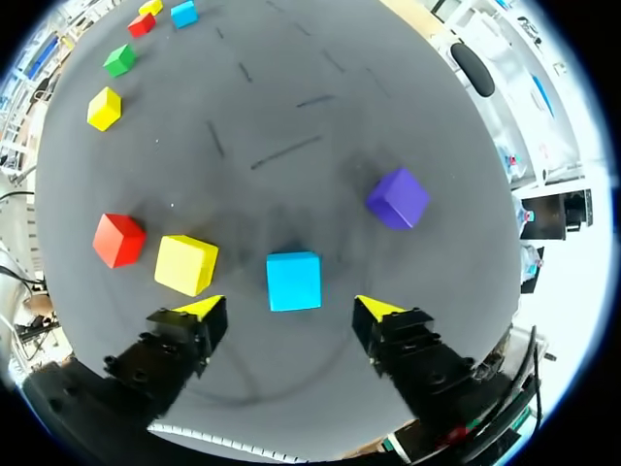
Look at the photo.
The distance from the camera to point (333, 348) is 0.14 m.
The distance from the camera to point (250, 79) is 0.14 m.
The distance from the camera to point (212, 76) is 0.14 m.
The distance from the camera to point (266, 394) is 0.13 m.
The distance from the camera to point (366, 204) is 0.15 m.
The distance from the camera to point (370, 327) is 0.08 m.
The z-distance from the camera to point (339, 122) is 0.15 m.
